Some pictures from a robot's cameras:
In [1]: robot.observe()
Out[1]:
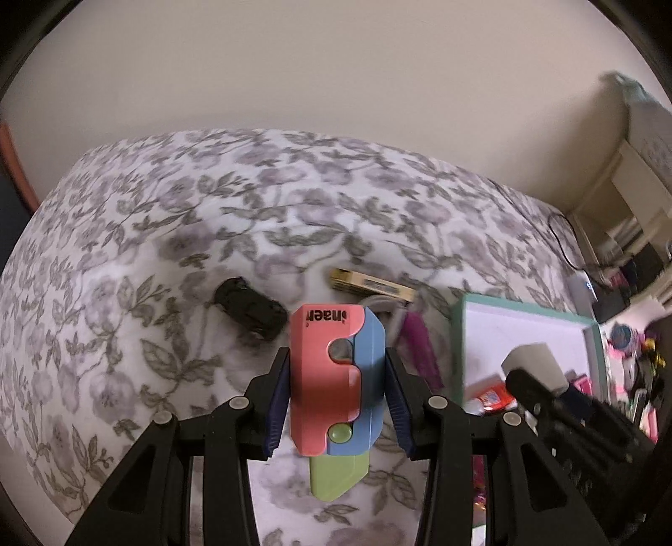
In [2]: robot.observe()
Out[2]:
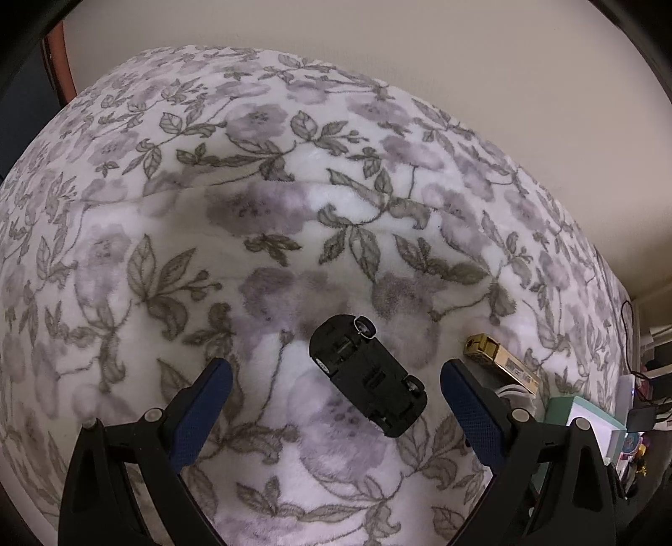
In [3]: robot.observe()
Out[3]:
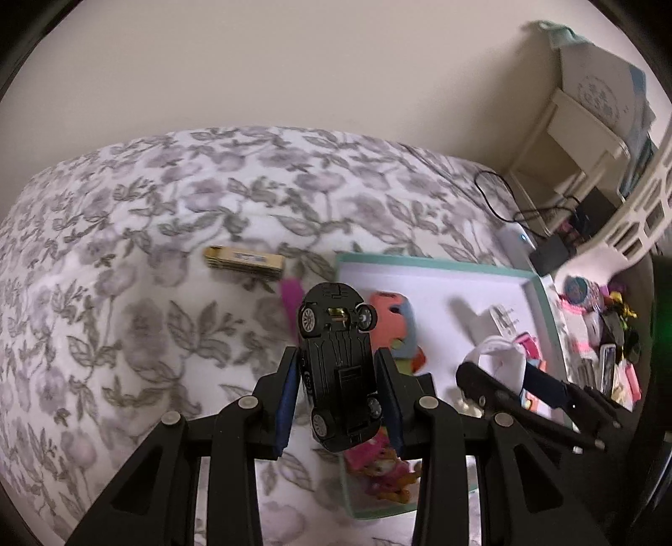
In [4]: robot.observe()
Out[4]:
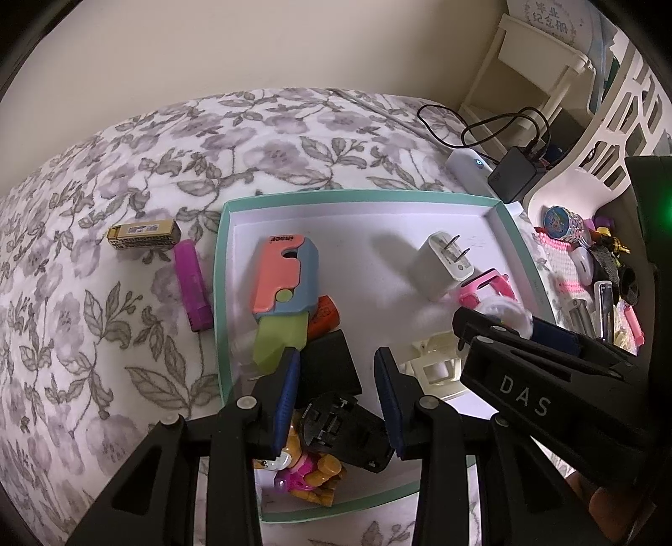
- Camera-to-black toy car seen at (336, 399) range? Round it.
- The depth is 5 in.
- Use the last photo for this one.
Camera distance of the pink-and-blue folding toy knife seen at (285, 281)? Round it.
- It's 6 in away.
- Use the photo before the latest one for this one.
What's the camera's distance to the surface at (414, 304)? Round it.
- Somewhere near 10 in.
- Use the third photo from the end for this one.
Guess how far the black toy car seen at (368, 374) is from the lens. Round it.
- I'd estimate 5 in.
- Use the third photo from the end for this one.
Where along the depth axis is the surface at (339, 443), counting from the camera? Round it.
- Looks like 5 in.
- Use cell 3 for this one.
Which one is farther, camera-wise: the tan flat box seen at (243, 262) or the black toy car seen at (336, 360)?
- It would be the tan flat box.
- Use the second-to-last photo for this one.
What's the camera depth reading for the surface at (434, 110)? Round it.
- Looks like 16 in.
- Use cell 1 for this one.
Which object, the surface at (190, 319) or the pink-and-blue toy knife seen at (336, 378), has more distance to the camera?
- Farther: the surface at (190, 319)
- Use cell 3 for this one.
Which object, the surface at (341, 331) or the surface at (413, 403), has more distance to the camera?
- The surface at (341, 331) is the more distant one.
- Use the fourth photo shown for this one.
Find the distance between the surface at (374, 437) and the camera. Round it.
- Estimated at 5 in.
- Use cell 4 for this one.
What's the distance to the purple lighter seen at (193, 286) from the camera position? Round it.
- The purple lighter seen at (193, 286) sits about 7 in away.
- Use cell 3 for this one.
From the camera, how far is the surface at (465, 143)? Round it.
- About 18 in.
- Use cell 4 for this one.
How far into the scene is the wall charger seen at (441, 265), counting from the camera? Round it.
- It's roughly 7 in from the lens.
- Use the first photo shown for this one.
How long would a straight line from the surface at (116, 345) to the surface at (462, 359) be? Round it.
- roughly 14 in
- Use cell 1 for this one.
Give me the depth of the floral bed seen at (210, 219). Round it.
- Depth: 11 in.
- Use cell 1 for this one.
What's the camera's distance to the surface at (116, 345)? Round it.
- Close to 8 in.
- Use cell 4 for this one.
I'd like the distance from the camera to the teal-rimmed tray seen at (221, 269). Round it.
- Around 7 in.
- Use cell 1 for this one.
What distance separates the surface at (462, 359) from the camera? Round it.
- Depth: 8 in.
